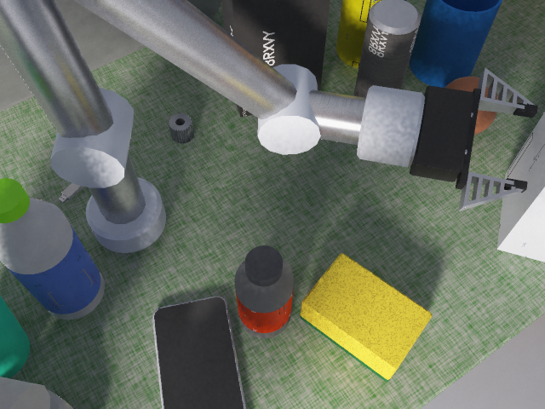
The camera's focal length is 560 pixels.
- From where the camera stands, is the can at [387, 45] or the bottle at [41, 250] closer?
- Looks like the bottle.
- Could you figure out which of the point at [270, 218] and the point at [81, 140] is farther away?
- Farther: the point at [270, 218]
- Work out how far the sponge at [364, 316] is from the camera's viewpoint.
- Roughly 49.0 cm.
